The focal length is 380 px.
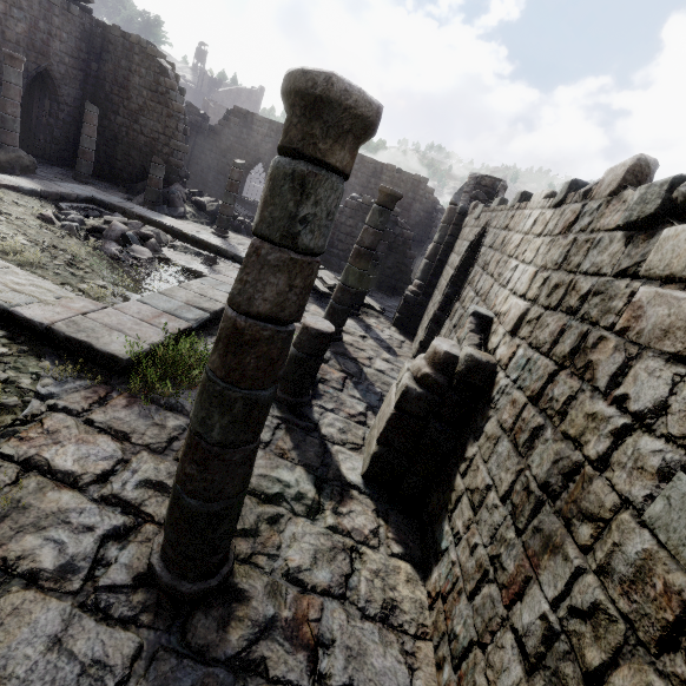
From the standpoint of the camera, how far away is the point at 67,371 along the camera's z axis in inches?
201

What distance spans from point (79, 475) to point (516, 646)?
13.6 ft

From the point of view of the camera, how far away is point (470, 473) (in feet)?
13.6

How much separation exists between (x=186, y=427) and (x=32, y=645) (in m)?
2.65

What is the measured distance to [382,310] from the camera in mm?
14641

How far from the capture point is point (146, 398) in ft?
17.6

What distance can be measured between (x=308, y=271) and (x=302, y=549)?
124 inches

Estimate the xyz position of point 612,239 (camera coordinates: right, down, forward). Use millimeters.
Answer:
(2338, -902, 3230)

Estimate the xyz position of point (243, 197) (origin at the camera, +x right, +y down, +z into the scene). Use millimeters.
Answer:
(-7611, -11171, 28454)

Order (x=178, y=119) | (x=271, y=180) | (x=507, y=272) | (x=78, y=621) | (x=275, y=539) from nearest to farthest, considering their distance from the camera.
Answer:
1. (x=271, y=180)
2. (x=78, y=621)
3. (x=275, y=539)
4. (x=507, y=272)
5. (x=178, y=119)

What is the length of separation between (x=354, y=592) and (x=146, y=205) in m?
17.4

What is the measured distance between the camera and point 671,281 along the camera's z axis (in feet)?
7.76

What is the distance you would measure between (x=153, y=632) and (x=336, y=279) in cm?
1372

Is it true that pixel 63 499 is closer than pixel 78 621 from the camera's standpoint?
No

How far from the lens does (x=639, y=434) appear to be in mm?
2204

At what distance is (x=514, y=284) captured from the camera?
5283 mm

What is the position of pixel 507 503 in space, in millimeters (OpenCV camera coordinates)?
(1399, 1362, 3254)

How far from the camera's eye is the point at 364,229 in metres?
8.94

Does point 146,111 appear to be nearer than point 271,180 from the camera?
No

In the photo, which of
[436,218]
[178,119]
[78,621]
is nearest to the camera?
[78,621]

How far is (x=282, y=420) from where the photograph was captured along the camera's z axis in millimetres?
6117

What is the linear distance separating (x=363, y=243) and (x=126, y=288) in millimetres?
5570

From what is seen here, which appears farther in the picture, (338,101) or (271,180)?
(271,180)
